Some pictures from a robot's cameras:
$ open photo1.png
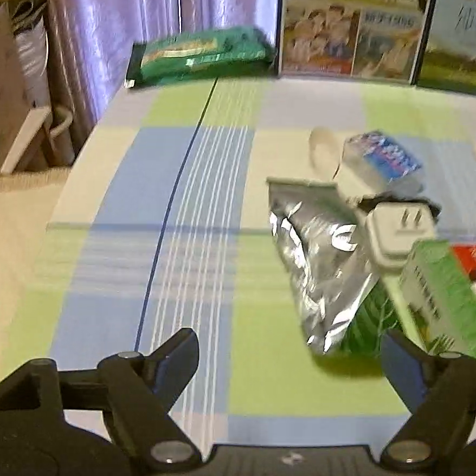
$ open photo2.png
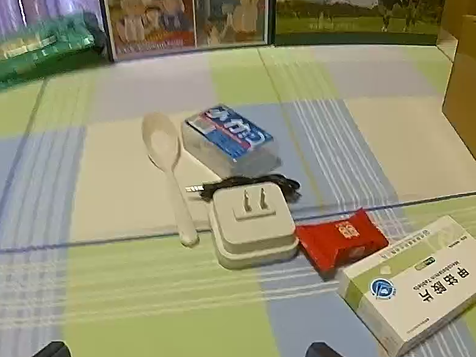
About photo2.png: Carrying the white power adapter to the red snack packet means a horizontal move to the right in the frame.
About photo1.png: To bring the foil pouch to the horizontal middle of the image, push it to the left.
